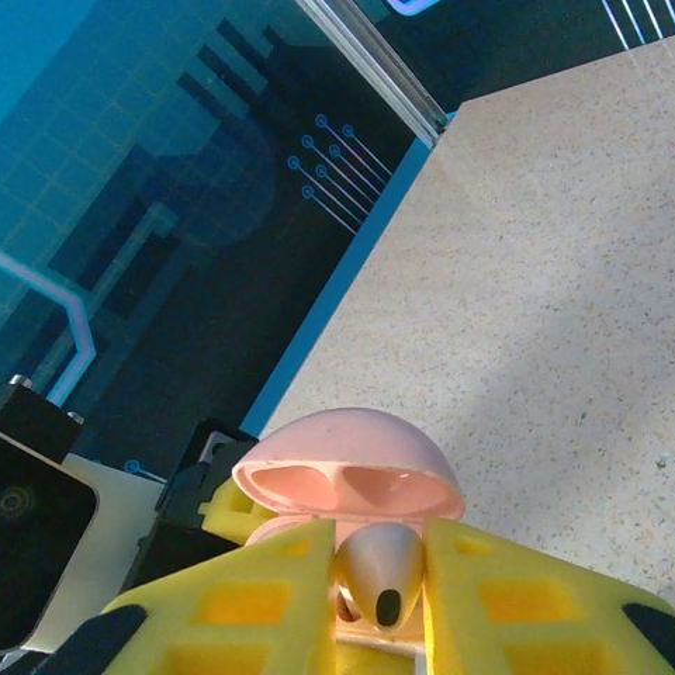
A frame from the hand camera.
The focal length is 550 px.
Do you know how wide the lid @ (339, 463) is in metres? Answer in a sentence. To fit around the lid @ (339, 463), the fingers should spread 0.021 metres.
